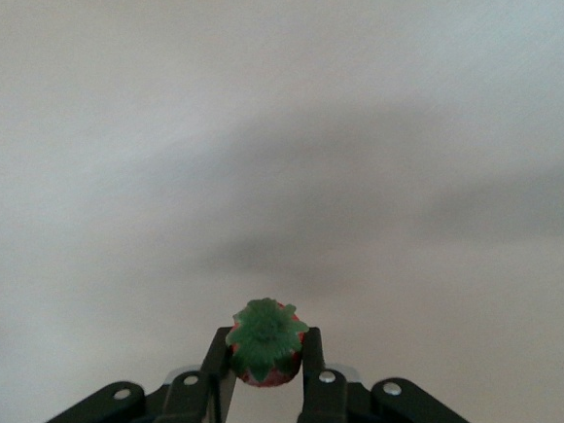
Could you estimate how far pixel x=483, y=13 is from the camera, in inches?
Approximately 8.1 inches.
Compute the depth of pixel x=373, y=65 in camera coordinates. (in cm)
Approximately 23.1 centimeters.
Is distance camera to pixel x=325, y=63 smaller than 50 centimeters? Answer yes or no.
Yes.
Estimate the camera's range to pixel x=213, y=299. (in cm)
Approximately 32.4 centimeters.
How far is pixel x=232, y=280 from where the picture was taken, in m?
Approximately 0.312 meters.
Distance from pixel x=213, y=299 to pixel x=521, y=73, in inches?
Approximately 10.8 inches.
